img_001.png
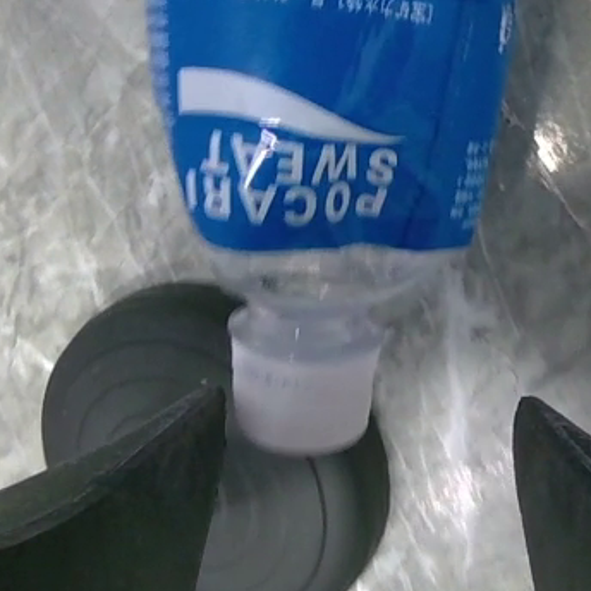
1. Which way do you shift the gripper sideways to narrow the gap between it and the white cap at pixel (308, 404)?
left
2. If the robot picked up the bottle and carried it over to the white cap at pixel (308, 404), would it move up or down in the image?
down
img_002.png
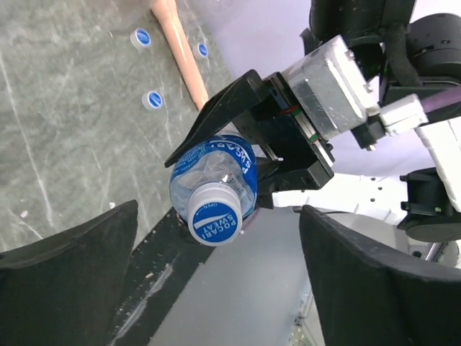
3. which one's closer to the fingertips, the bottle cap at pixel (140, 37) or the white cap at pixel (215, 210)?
white cap
